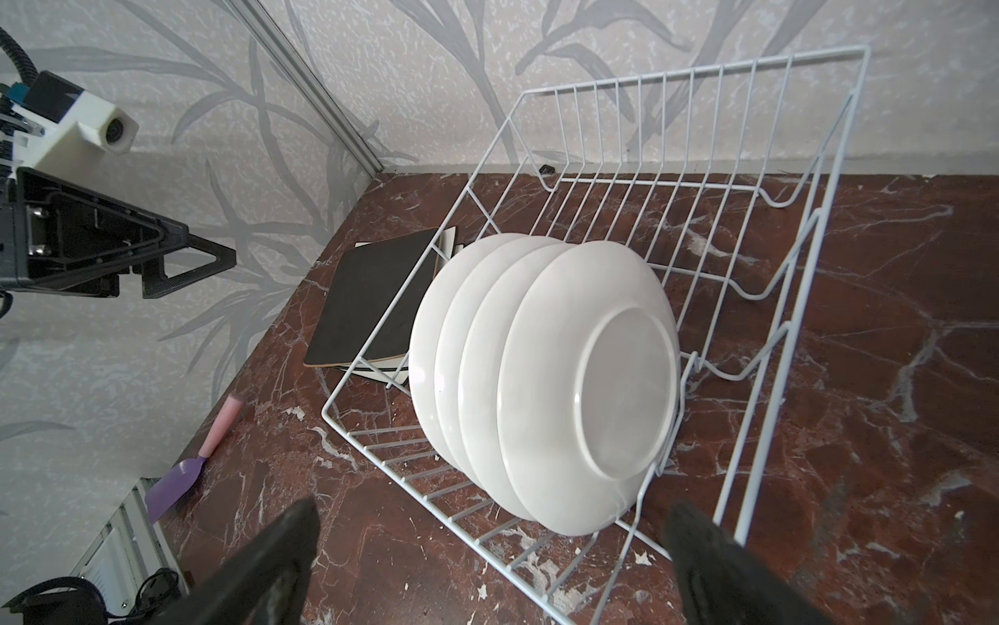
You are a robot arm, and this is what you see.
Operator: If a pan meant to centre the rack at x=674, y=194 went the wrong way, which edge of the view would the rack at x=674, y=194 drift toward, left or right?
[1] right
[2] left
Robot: 1
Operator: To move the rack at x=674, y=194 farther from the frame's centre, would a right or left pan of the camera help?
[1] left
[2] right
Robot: 1
